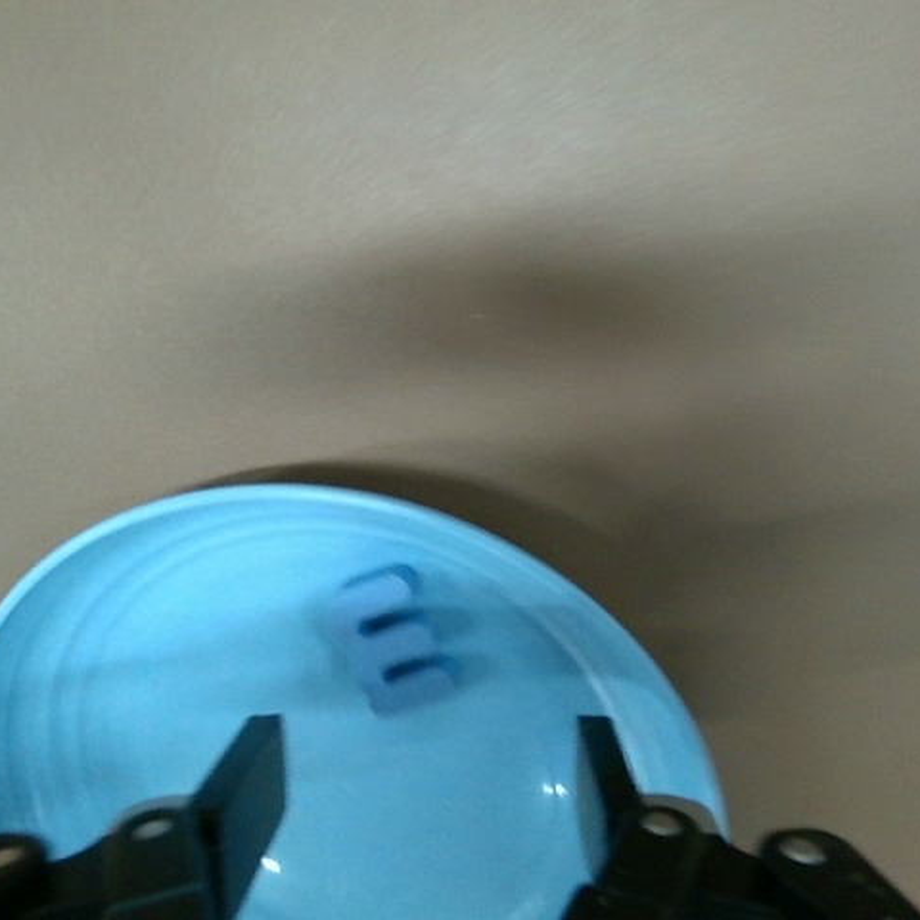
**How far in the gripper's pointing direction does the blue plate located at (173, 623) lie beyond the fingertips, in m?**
0.030 metres

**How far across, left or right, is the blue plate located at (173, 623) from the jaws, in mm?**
Left by 68 millimetres

